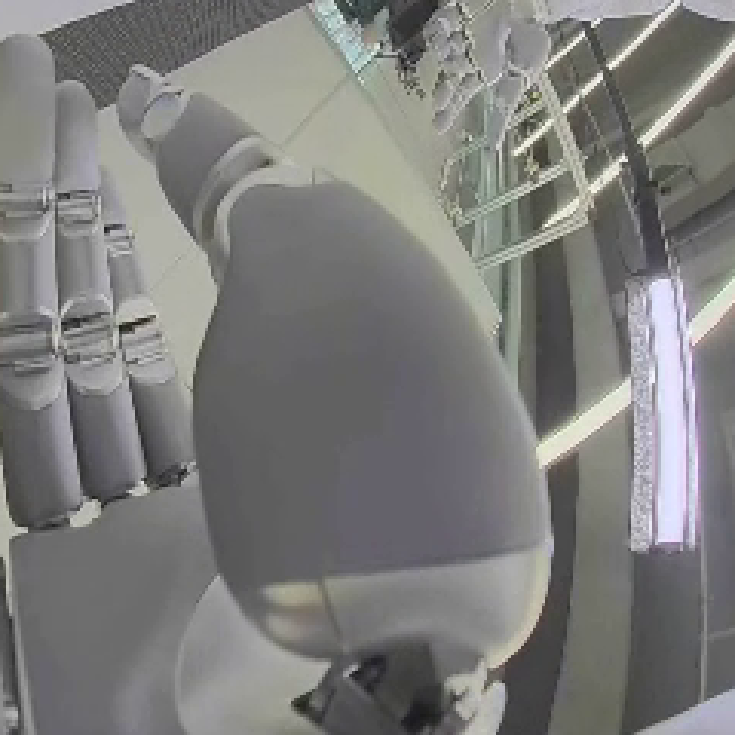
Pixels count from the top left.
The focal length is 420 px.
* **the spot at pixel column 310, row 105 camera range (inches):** 49.6
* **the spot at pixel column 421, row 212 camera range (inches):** 58.5
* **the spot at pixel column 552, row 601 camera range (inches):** 78.0
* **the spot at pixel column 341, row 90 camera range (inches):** 53.9
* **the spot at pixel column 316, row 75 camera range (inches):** 50.8
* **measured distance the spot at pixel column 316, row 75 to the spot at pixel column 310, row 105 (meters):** 0.121
